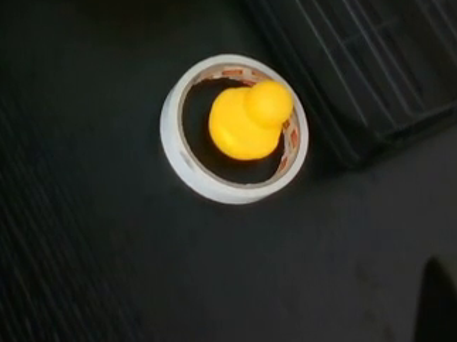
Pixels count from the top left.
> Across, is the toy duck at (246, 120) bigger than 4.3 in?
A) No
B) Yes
A)
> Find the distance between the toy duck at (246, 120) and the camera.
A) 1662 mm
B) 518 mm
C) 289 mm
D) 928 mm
B)
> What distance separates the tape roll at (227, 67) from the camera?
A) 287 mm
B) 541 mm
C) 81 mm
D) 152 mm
B)
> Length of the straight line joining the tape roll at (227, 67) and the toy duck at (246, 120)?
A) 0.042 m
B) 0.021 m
A)
